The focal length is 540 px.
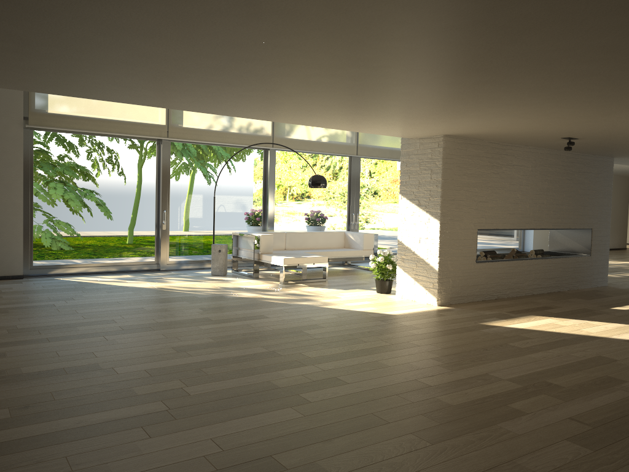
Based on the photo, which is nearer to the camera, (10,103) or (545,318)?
(545,318)

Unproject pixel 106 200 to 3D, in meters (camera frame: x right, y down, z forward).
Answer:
(-3.14, -0.43, 8.23)

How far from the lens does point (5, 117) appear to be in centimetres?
724

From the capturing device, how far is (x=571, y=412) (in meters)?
3.07

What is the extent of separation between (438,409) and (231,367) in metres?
1.44

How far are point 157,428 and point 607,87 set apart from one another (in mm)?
3451

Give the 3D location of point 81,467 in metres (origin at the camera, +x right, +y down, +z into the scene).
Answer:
(-0.98, 1.00, 2.29)

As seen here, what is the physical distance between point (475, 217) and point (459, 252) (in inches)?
18.9

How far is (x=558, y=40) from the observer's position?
263 centimetres

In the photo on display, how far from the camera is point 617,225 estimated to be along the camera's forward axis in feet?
52.9

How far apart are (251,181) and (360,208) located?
2.43 meters

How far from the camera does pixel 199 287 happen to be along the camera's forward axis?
23.5 ft

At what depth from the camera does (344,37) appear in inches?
105

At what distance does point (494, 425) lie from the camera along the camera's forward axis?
2850 mm

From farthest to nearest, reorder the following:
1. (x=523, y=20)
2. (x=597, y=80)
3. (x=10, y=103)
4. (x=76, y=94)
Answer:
1. (x=10, y=103)
2. (x=76, y=94)
3. (x=597, y=80)
4. (x=523, y=20)

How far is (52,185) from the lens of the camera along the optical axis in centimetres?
780

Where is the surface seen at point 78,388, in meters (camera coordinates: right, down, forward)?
(-1.40, 0.95, 3.24)

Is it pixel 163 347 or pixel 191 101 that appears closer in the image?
pixel 163 347

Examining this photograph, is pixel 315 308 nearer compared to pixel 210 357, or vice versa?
pixel 210 357

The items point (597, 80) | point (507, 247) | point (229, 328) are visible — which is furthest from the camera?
point (507, 247)

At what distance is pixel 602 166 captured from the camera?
8.09 m

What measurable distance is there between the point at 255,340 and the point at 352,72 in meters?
2.31

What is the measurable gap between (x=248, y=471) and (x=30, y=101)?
22.2 feet
